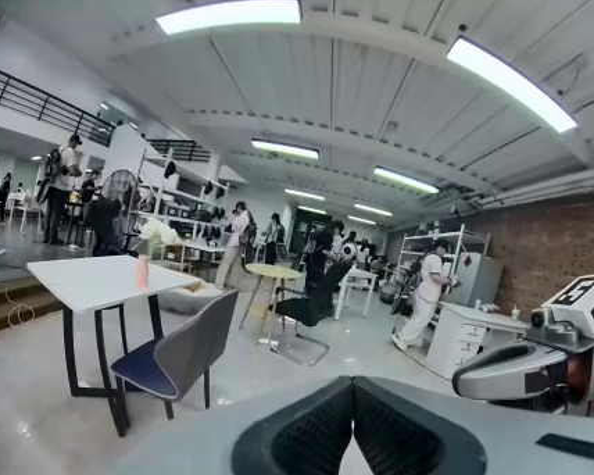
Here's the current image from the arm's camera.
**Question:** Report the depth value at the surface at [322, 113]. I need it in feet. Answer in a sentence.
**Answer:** The scene depth at the surface at [322, 113] is 9.5 feet.

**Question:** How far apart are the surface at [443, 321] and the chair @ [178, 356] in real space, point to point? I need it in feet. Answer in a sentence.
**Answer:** The straight-line distance between the surface at [443, 321] and the chair @ [178, 356] is 8.0 feet.

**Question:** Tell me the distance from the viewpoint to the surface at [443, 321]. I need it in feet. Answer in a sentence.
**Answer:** Seen from the camera, the surface at [443, 321] lies at a depth of 6.1 feet.

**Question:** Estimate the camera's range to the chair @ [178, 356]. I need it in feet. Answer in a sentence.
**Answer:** Seen from the camera, the chair @ [178, 356] lies at a depth of 2.0 feet.

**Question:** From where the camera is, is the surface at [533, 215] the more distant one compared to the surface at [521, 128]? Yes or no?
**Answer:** Yes.

